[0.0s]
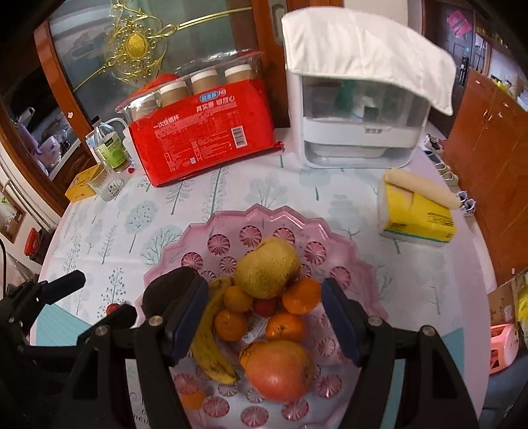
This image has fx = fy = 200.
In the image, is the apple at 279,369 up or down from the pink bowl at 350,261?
down
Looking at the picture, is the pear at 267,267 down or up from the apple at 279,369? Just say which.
up
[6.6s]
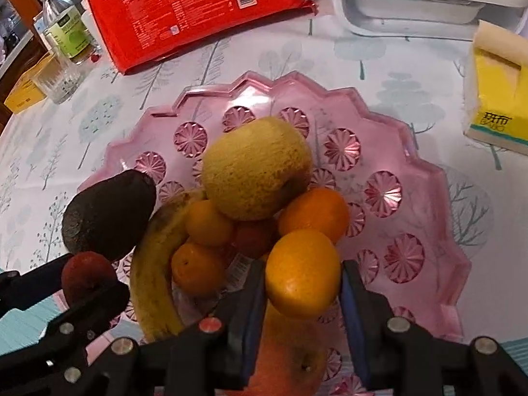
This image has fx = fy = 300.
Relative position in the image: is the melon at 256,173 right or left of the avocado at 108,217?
right
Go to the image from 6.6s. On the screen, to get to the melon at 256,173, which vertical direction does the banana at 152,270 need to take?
up
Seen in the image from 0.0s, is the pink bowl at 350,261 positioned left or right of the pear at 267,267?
right
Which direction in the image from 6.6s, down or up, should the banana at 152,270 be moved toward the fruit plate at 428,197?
up
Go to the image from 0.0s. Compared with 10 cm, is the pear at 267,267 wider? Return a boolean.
False
